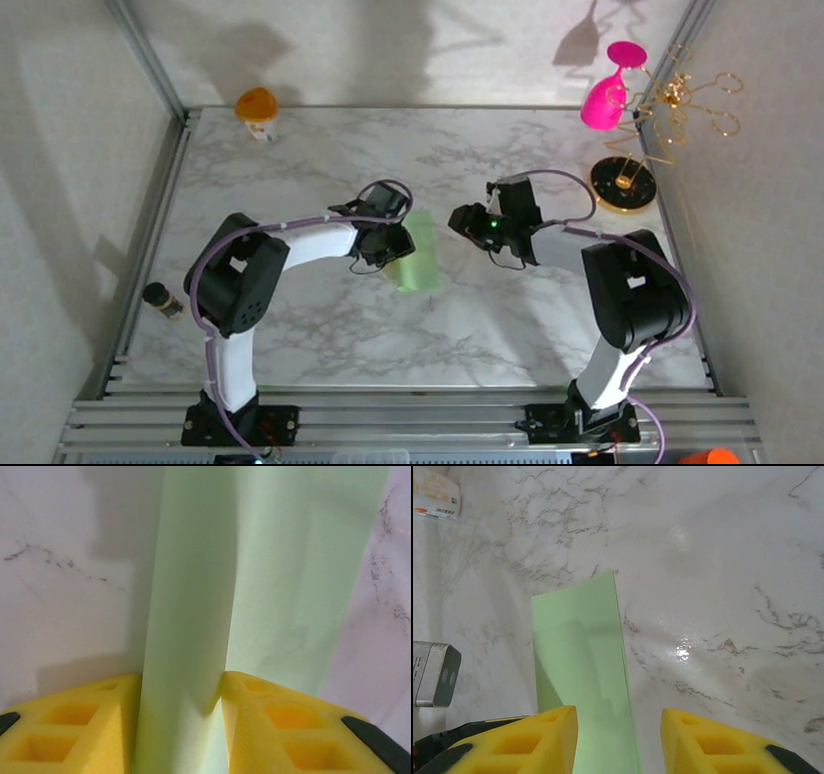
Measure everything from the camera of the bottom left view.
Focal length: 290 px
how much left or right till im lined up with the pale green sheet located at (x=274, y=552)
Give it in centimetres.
3.1 right
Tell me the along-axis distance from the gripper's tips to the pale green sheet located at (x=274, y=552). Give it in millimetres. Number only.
23
